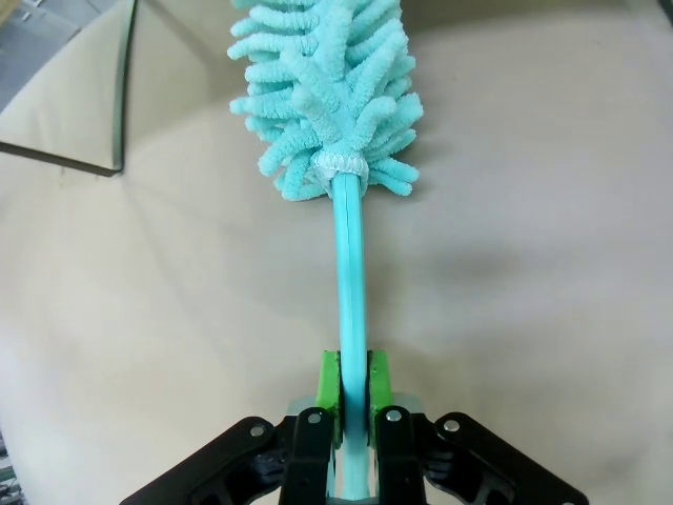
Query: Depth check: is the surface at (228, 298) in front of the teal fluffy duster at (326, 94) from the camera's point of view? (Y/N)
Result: N
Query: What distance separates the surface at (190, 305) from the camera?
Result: 22.6 centimetres
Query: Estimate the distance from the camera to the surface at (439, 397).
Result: 17.7 centimetres
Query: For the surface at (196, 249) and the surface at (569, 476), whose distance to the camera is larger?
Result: The surface at (196, 249)
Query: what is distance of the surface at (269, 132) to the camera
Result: 14.7 centimetres
